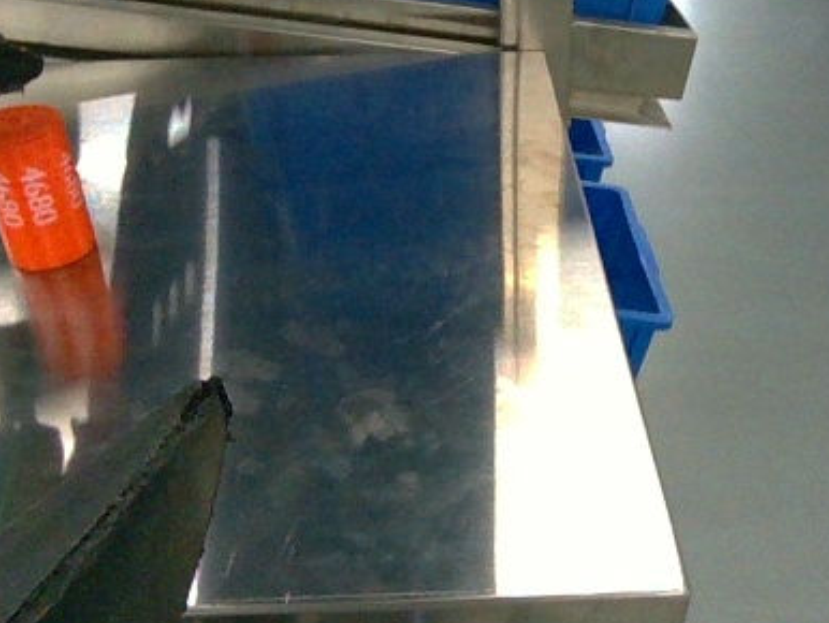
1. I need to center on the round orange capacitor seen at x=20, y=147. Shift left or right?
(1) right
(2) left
(2)
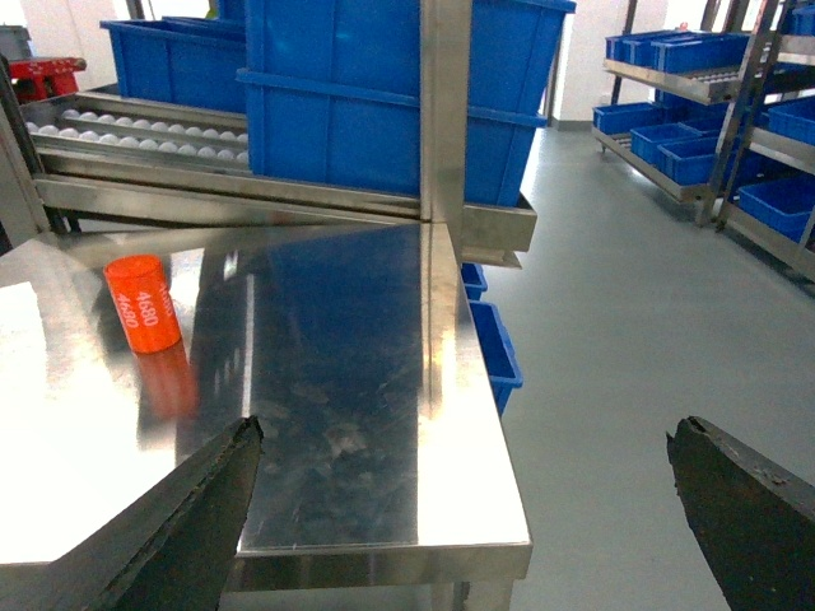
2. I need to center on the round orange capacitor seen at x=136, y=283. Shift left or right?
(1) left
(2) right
(1)
